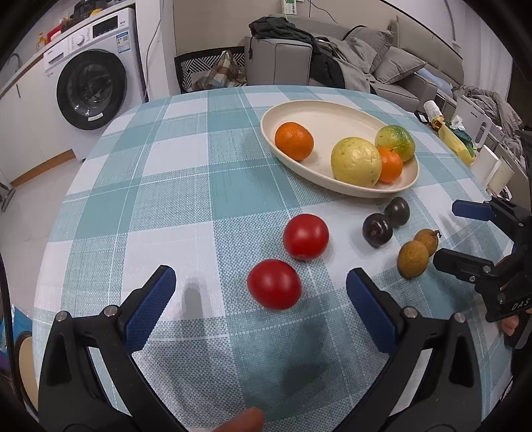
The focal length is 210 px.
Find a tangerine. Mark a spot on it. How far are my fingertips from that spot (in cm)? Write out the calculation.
Where the fingertips would meet: at (259, 261), depth ≈ 13.1 cm
Tangerine: at (294, 140), depth ≈ 18.2 cm
Forward = object depth − fingertip depth = 18.2 − 13.1 = 5.1 cm
Right of the fingertips ≈ 3.2 cm
Down from the fingertips ≈ -9.8 cm
Total distance = √(forward² + right² + down²) = √(5.1² + 3.2² + (-9.8)²) = 11.5 cm
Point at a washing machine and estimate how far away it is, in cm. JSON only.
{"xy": [111, 90], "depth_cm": 72.5}
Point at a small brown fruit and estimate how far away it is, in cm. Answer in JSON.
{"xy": [412, 258], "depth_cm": 11.4}
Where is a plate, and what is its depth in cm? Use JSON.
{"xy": [329, 122], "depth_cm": 26.7}
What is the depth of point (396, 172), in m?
0.173
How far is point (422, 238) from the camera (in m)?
0.127
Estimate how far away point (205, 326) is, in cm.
10.8
